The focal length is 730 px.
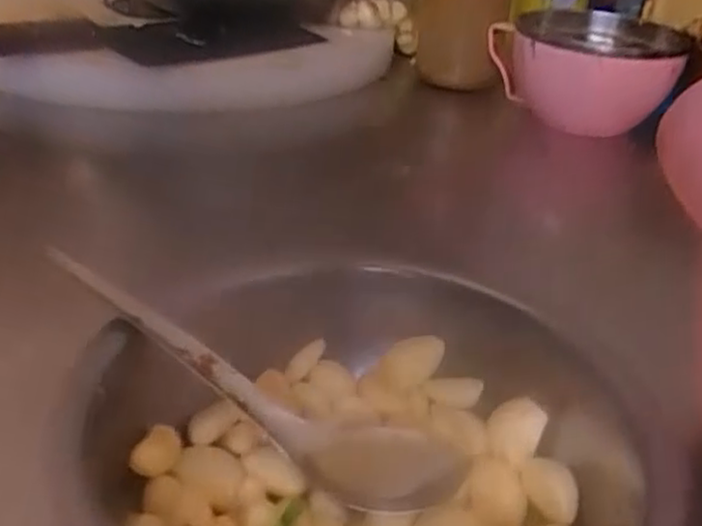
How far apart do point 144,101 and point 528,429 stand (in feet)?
1.572

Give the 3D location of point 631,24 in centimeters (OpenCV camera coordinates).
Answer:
(26.5, -22.5, 68.7)

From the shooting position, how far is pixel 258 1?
68.7 cm

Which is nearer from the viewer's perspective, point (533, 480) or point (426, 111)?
point (533, 480)

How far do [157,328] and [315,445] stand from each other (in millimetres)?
69

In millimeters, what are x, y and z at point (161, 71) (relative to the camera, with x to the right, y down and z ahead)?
(-158, -159, 614)

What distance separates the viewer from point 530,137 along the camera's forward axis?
2.245ft

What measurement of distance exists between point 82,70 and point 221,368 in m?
0.449

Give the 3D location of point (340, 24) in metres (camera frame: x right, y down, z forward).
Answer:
(-0.011, -0.251, 0.773)

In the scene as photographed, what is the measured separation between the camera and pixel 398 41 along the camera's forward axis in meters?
0.809

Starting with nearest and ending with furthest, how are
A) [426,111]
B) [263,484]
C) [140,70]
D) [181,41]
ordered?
1. [263,484]
2. [140,70]
3. [181,41]
4. [426,111]

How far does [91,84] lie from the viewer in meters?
0.620

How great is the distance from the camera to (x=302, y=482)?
0.816 ft

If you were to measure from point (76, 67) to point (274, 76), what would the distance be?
0.164 meters

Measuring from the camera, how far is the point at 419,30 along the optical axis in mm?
814

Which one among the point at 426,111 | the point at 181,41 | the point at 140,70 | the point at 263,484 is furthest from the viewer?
the point at 426,111

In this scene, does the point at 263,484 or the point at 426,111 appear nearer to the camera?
the point at 263,484

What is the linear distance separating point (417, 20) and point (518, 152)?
0.683ft

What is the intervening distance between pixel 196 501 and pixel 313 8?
23.92 inches

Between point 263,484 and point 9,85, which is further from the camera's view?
point 9,85

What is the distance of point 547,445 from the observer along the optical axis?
0.261 m

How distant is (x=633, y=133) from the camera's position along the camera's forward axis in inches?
25.14

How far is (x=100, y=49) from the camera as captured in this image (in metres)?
0.616
